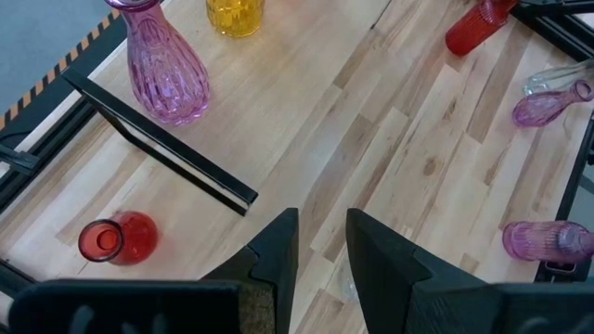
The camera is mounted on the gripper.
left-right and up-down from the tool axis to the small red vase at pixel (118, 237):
left by 0.200 m; down by 0.118 m
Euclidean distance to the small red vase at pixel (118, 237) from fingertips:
0.289 m
